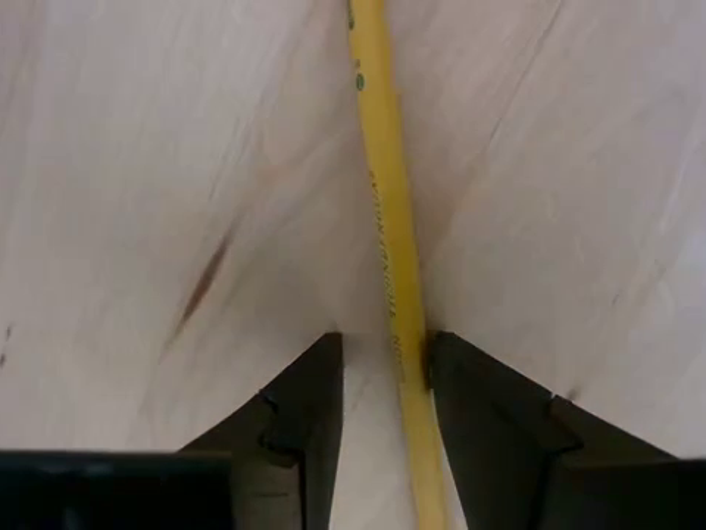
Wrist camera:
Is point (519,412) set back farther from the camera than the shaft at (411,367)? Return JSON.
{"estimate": false}

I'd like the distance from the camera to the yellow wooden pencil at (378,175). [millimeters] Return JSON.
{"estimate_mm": 96}

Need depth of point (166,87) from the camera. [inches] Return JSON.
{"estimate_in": 4}

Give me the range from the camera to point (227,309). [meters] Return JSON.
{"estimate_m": 0.11}

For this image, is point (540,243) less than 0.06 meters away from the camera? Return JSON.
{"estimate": false}

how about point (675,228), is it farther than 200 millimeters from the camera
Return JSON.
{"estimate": false}

